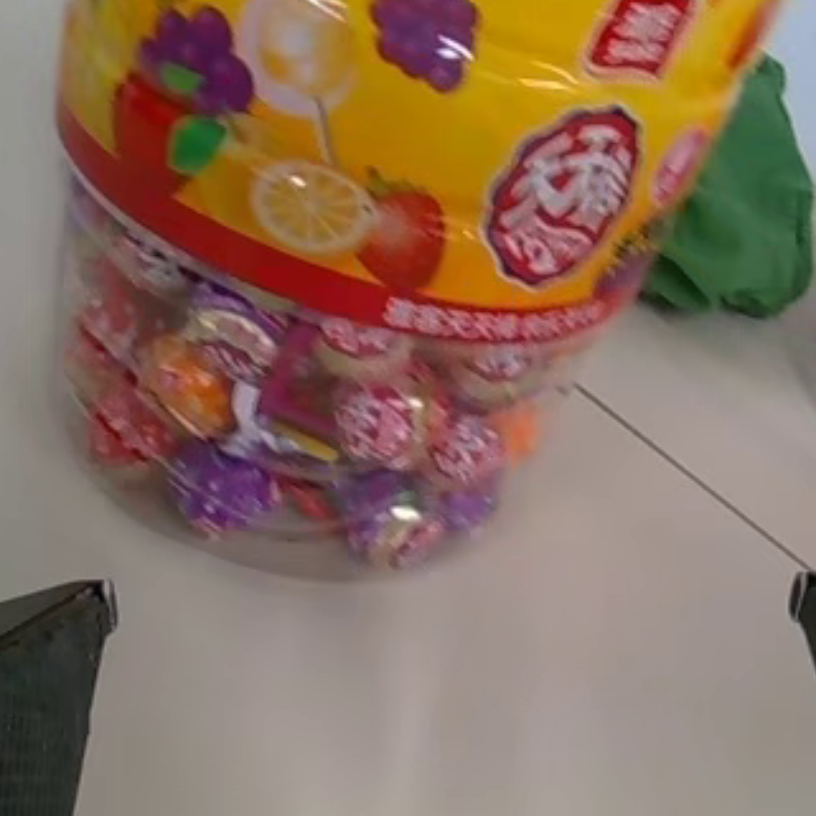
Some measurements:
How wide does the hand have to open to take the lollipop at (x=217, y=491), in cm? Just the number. 2.3
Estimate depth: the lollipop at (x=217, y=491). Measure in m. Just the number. 0.237
